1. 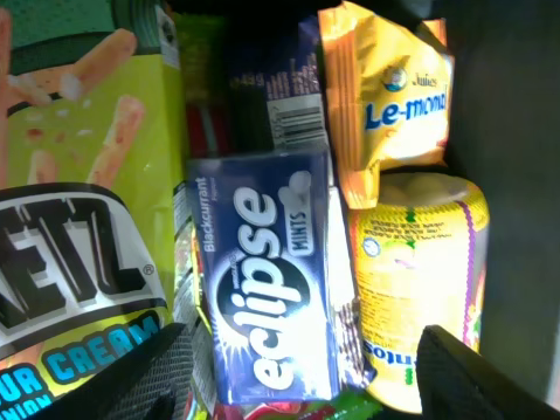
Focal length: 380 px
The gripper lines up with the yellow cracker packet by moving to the right.
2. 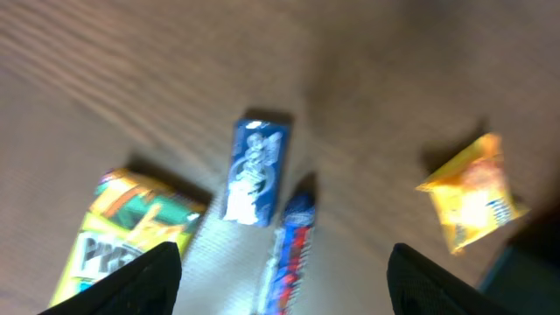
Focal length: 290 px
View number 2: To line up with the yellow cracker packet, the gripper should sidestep right.
